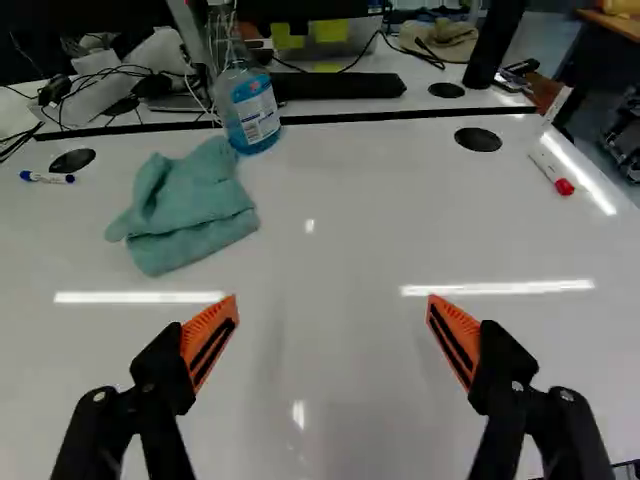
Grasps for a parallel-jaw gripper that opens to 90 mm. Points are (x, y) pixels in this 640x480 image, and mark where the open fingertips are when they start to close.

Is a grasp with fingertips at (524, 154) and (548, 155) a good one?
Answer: No

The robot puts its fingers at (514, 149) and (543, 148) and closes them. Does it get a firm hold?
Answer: No

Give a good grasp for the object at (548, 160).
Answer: [[537, 179], [571, 180]]

